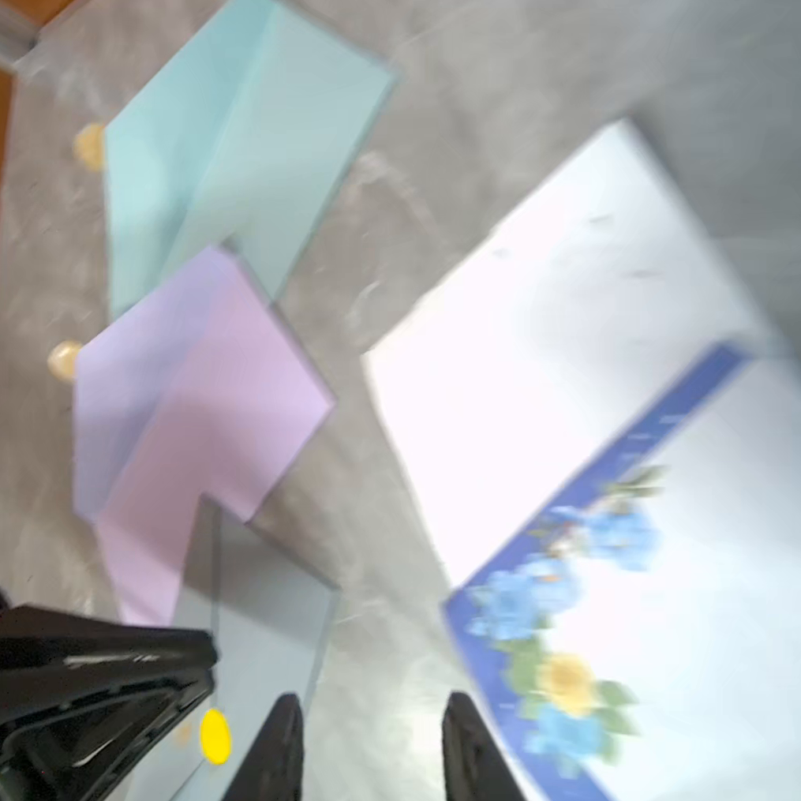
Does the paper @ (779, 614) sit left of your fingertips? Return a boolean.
False
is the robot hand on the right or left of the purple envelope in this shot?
Right
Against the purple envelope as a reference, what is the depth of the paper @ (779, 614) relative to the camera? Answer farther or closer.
Closer
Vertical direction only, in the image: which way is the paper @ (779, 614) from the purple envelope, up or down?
Down
